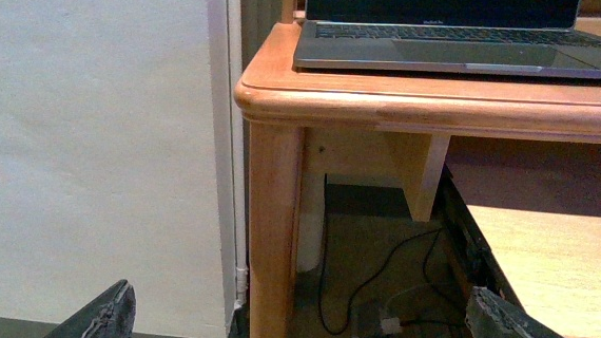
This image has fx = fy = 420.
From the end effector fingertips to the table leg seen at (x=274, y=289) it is 312mm.
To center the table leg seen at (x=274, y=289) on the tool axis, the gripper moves 3mm to the right and 202mm down.
